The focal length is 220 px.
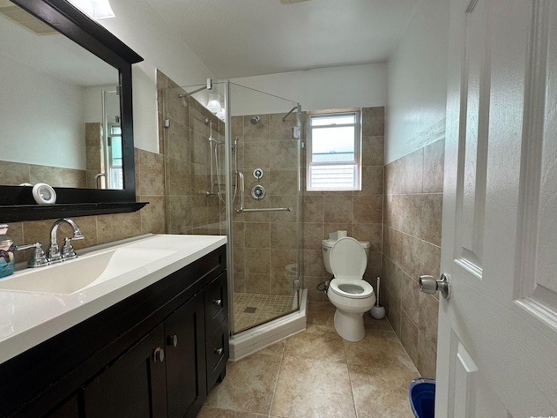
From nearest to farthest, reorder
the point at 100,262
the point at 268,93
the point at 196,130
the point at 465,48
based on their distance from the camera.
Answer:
the point at 465,48 → the point at 100,262 → the point at 196,130 → the point at 268,93

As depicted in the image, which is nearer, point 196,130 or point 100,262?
point 100,262

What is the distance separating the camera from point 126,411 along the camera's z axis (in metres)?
0.69

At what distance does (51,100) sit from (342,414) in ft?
6.91

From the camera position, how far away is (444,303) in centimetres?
65

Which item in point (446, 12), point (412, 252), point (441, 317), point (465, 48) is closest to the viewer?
point (465, 48)

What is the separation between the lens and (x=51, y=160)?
967mm

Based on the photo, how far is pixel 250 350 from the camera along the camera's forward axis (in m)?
1.70

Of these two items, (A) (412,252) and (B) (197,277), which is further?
(A) (412,252)

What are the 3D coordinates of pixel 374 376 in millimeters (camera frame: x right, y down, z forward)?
(637, 1120, 1473)

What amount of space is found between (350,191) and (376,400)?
171 centimetres

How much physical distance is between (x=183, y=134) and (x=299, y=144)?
1.15 m

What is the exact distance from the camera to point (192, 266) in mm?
1052

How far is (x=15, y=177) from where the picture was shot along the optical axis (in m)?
0.84

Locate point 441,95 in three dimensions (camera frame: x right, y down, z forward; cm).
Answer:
(93, -65, 126)

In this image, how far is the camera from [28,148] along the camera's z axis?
889 mm

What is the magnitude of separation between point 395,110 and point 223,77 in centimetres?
184

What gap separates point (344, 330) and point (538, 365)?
1.78 m

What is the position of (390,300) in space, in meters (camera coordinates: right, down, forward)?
(1.05, 0.85, 2.06)

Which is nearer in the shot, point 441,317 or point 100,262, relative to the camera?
point 441,317

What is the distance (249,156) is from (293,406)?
1.96m

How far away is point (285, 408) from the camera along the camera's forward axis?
125 cm

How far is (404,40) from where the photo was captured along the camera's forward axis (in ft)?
5.83
